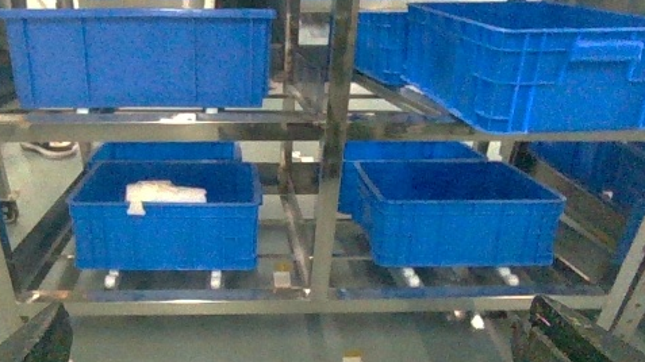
### Should a rope on the blue box at (75,57) be pulled rightwards to centre it in the frame?
A) yes
B) no
A)

### Suppose the crate at (214,234) gets bumped rightward in the photo. Does that move it toward the centre?
A) yes
B) no
A)

